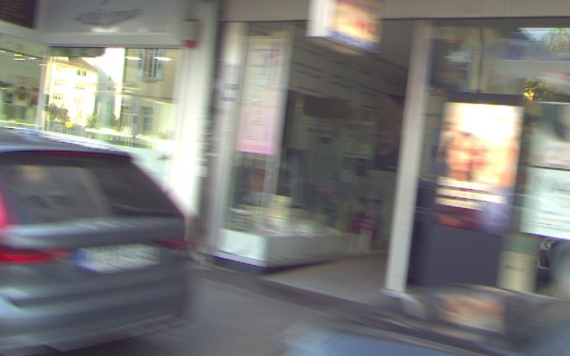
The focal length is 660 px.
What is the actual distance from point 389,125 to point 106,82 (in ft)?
19.7

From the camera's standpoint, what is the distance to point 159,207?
439 cm

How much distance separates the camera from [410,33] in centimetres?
740

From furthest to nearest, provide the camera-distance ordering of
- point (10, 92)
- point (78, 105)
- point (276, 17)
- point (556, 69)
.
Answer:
point (10, 92), point (78, 105), point (276, 17), point (556, 69)

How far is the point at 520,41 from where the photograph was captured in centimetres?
603

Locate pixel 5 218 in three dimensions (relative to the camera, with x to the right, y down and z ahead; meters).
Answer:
(-1.44, 0.21, 3.63)

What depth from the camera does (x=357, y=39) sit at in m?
5.97

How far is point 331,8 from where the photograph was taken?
558 cm

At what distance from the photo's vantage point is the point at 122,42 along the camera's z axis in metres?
9.34

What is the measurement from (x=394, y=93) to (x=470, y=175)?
5.03 metres

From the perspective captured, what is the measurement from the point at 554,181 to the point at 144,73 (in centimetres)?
881

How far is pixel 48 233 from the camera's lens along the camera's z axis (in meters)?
3.65

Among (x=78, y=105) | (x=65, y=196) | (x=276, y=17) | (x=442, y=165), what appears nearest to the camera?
(x=65, y=196)

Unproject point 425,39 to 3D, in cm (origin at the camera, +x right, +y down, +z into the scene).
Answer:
(145, -137, 667)

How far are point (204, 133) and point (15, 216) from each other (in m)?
4.88

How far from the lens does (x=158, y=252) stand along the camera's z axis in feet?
14.2

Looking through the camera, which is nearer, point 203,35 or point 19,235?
point 19,235

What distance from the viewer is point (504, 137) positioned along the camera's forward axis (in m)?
6.22

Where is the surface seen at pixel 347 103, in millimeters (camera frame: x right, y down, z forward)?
(973, -1094, 10057)

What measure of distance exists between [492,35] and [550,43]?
103 centimetres

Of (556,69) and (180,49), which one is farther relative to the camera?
(180,49)

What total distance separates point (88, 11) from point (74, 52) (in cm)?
87

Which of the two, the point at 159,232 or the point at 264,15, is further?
the point at 264,15
